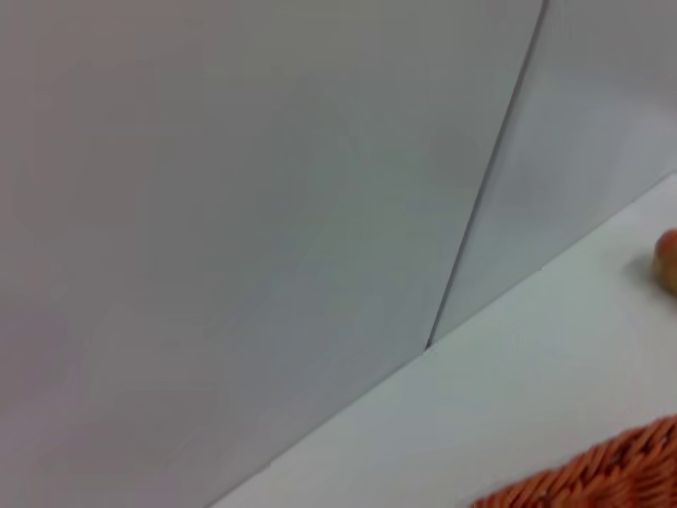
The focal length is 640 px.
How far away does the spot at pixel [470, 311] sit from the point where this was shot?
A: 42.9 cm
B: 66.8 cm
A
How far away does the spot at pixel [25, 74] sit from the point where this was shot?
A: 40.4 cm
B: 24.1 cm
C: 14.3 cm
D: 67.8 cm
C
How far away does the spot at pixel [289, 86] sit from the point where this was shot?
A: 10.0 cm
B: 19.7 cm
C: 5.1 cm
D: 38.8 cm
B
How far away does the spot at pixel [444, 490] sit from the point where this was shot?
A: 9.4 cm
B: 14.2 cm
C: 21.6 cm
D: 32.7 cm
D
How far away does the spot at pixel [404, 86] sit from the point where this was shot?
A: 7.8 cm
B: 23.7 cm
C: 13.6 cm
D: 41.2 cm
B
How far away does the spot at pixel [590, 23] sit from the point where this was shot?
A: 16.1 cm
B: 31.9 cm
B
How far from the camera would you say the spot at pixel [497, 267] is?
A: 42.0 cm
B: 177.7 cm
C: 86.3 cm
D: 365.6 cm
A
